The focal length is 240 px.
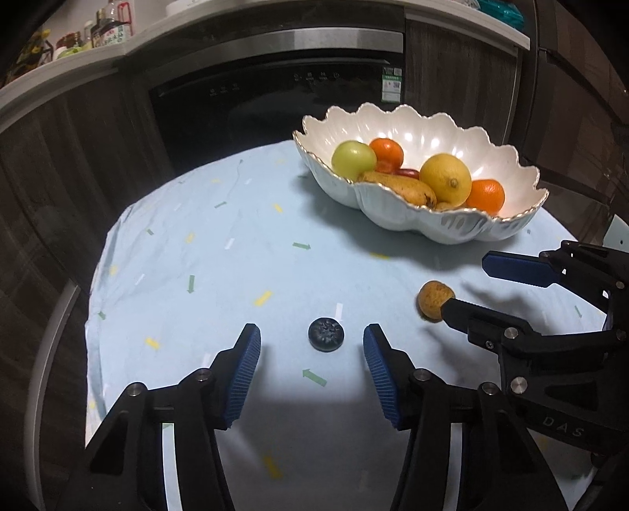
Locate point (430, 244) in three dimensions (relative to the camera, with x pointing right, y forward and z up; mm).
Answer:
(107, 198, 21)

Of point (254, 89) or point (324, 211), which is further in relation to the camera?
point (254, 89)

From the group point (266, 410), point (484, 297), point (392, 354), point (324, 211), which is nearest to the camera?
point (392, 354)

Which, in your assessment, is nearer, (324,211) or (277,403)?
(277,403)

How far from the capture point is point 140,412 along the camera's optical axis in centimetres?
5.3

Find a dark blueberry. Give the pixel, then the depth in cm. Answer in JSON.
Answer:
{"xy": [325, 334], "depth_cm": 13.9}

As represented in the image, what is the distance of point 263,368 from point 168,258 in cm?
14.3

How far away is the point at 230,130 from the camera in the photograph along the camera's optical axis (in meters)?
0.475

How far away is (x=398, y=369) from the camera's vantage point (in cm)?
8.1

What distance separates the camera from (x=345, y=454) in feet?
0.327

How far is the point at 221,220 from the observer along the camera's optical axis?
233mm

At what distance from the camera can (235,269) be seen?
188 millimetres

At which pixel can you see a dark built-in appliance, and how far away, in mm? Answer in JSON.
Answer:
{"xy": [275, 102], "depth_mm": 430}

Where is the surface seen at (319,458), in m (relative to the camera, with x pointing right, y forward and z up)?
(0.005, 0.099, -0.101)

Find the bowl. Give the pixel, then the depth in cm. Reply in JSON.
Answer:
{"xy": [507, 165], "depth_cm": 21.1}

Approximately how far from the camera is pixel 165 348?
0.142 meters

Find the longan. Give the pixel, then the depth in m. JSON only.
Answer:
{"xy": [433, 301], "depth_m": 0.141}

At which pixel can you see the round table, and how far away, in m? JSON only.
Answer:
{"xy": [197, 244], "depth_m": 0.211}

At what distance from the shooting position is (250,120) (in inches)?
18.11

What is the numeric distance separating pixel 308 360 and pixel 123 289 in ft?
0.590

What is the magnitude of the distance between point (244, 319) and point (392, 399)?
0.378 feet

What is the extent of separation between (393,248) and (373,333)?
0.108m
